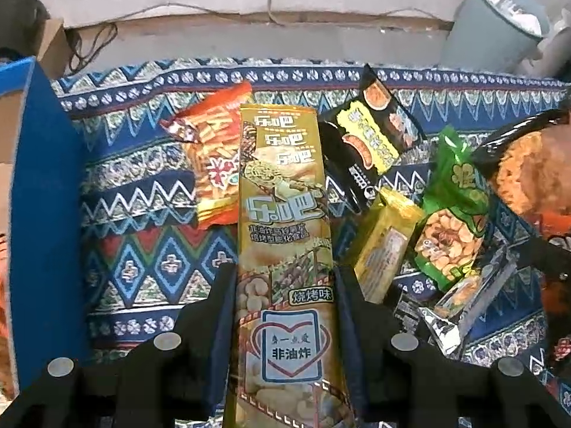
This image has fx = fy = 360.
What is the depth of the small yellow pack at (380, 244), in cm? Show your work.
Physical size ≈ 4.0 cm
Endpoints: (358, 233), (404, 256)
Apparent size = √((404 − 358)² + (256 − 233)²) = 51 px
Depth = focal length × physical size / apparent size = 360 × 4.0 / 51 = 28.2 cm
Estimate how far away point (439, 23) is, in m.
0.965
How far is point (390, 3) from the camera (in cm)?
89.3
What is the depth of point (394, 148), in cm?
29.8
